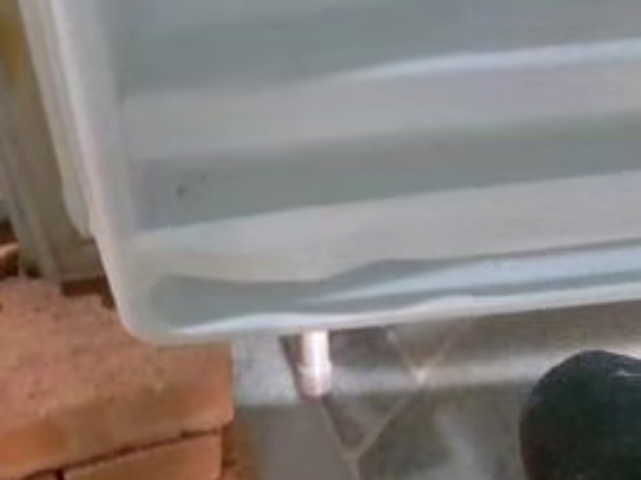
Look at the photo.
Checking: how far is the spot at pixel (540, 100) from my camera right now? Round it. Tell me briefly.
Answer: From the viewpoint of this photo, the spot at pixel (540, 100) is 33 cm away.
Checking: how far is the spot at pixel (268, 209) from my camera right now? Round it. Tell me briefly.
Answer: From the viewpoint of this photo, the spot at pixel (268, 209) is 33 cm away.
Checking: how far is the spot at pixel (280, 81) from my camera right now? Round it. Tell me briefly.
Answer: From the viewpoint of this photo, the spot at pixel (280, 81) is 31 cm away.
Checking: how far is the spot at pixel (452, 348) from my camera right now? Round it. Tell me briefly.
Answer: From the viewpoint of this photo, the spot at pixel (452, 348) is 74 cm away.
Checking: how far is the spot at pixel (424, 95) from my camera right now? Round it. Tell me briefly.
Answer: From the viewpoint of this photo, the spot at pixel (424, 95) is 32 cm away.
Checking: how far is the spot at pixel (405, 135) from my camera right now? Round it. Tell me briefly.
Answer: From the viewpoint of this photo, the spot at pixel (405, 135) is 32 cm away.
